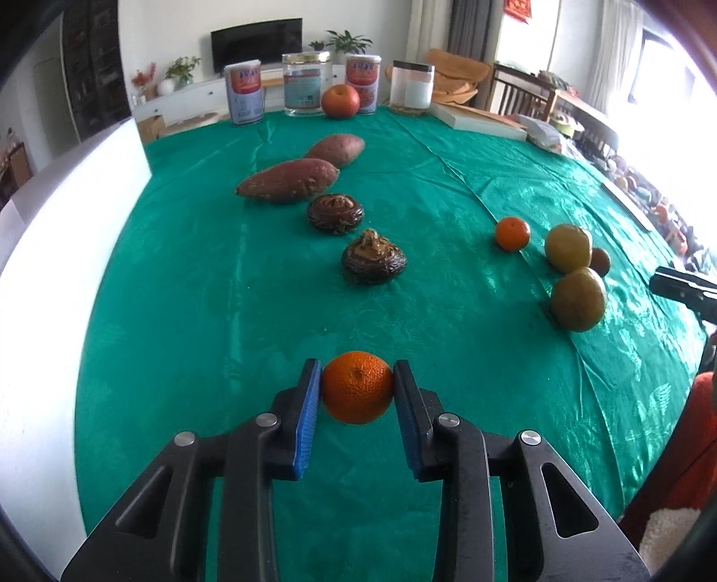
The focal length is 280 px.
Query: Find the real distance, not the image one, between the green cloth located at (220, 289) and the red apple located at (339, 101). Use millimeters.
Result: 374
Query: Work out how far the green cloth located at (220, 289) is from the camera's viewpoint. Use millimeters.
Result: 175
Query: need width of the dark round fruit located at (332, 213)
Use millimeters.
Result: 44
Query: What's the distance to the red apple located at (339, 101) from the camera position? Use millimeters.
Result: 370
